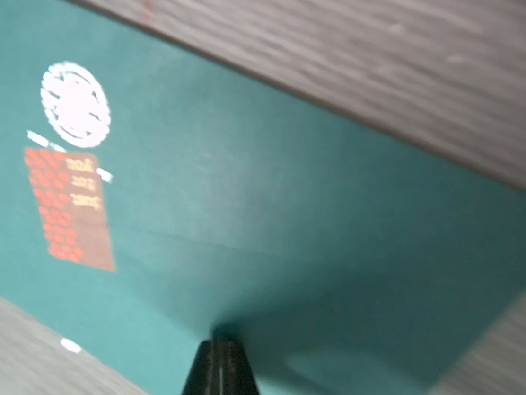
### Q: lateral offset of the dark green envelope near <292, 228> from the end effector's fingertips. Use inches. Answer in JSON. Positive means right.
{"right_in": 0.5}

